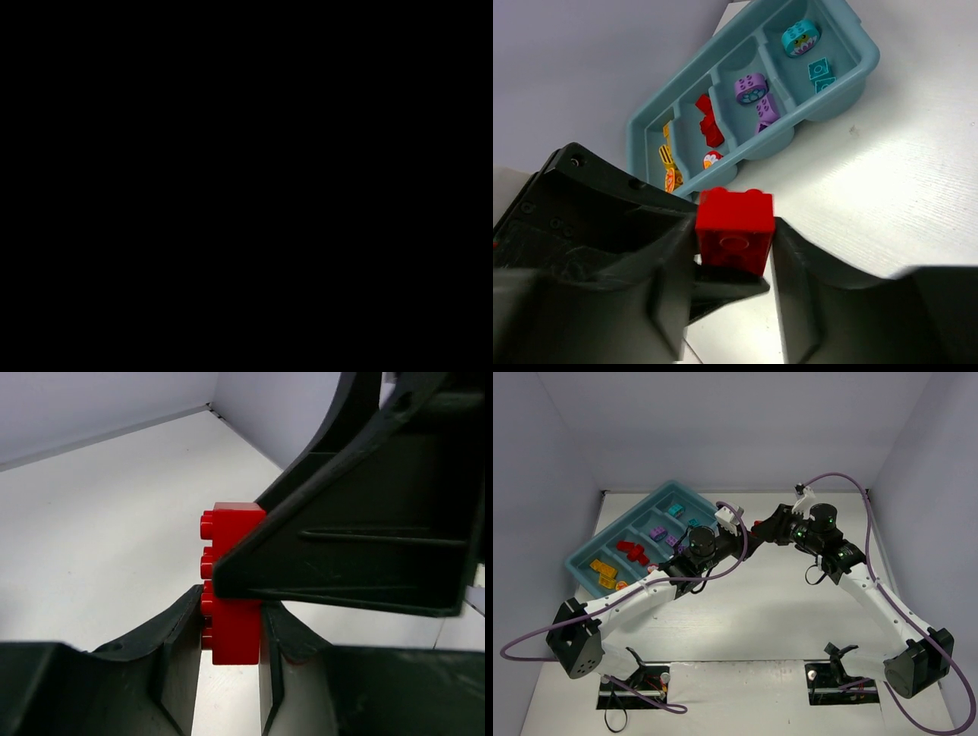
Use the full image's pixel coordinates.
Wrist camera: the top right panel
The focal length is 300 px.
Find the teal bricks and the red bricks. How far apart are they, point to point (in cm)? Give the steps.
Teal bricks: pixel (800, 36), depth ≈ 51.4 cm
Red bricks: pixel (709, 125), depth ≈ 62.1 cm
Difference in the image plane ≈ 21.4 cm
Depth difference = 62.1 - 51.4 = 10.7 cm
Distance = √(difference in the image plane² + depth difference²) = √(21.4² + 10.7²) = 23.9 cm
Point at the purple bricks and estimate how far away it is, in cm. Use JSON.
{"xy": [751, 87], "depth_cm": 55.0}
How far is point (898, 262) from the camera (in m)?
0.353
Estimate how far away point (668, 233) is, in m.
0.118
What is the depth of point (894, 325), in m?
0.039
